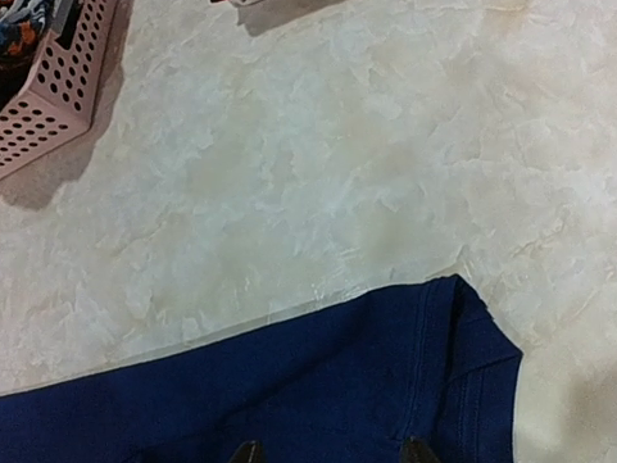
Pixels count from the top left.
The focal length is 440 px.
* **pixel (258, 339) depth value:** 22 cm.
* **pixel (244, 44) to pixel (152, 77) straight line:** 9 cm.
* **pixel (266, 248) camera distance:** 25 cm.
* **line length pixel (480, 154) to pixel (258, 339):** 16 cm.
